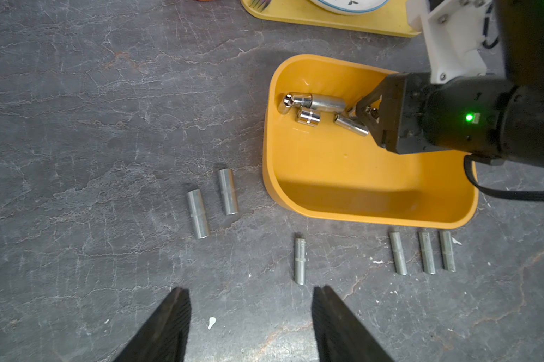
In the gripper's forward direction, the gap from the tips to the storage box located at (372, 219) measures 12.1cm.
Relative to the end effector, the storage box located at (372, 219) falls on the right.
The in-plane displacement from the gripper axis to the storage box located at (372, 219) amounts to 12.0cm right and 6.3cm down.
